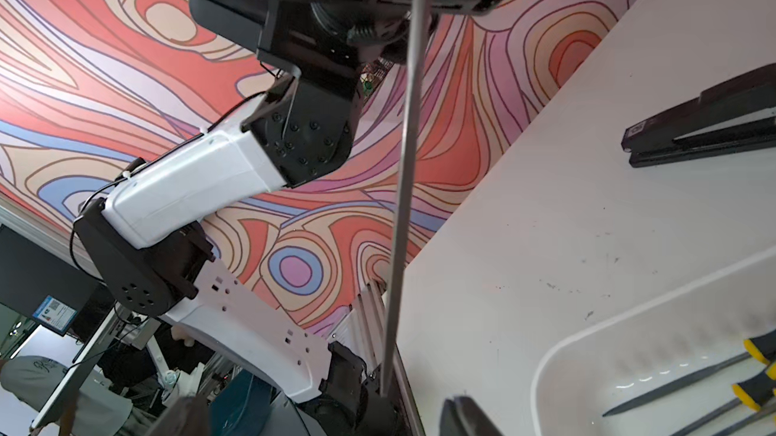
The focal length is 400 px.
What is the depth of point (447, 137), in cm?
75.0
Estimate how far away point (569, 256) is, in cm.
47.4
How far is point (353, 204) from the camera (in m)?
0.79
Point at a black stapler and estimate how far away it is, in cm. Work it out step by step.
Pixel: (753, 111)
Opposite edges: (726, 81), (738, 152)
Apparent size = √((738 − 726)² + (152 − 81)²) = 72 px
True size ≈ 6.9 cm
Depth = focal length × true size ÷ apparent size = 400 × 6.9 ÷ 72 = 38.3 cm
